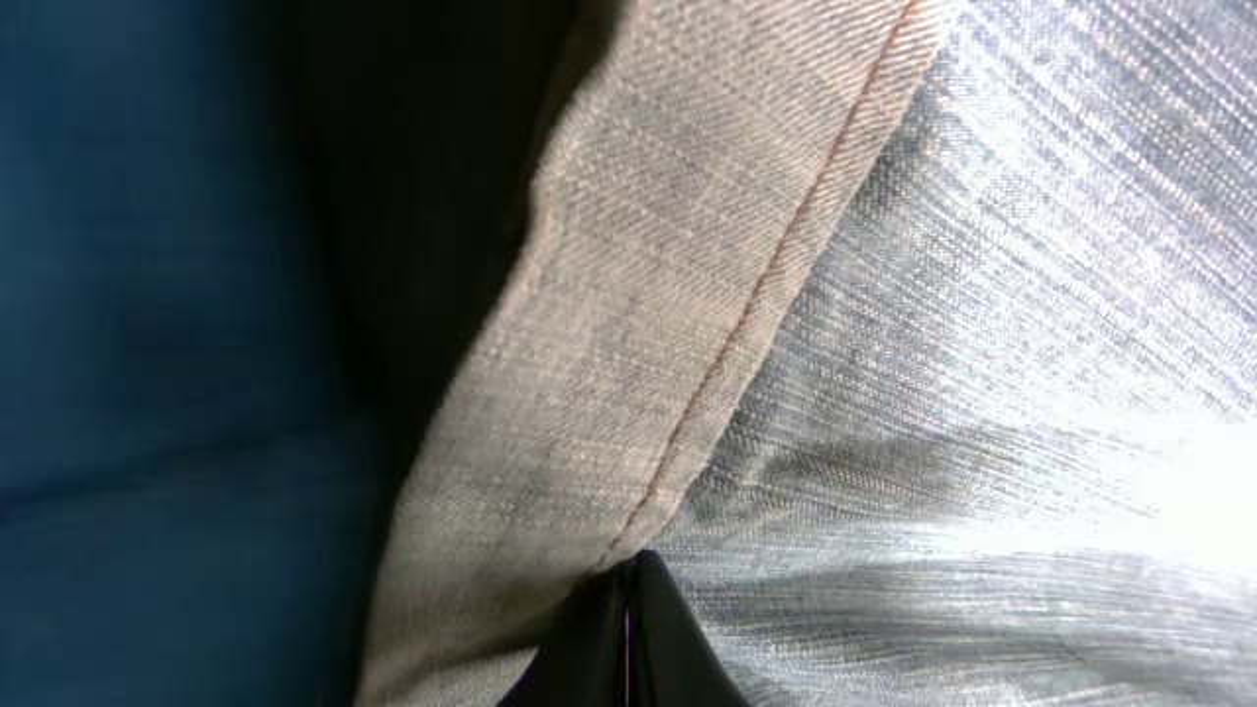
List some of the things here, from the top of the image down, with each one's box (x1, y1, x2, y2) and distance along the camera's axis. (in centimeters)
1. grey denim fabric: [652, 0, 1257, 705], 10.6 cm
2. dark blue fabric: [0, 0, 381, 707], 6.5 cm
3. grey denim fabric: [359, 0, 949, 705], 6.8 cm

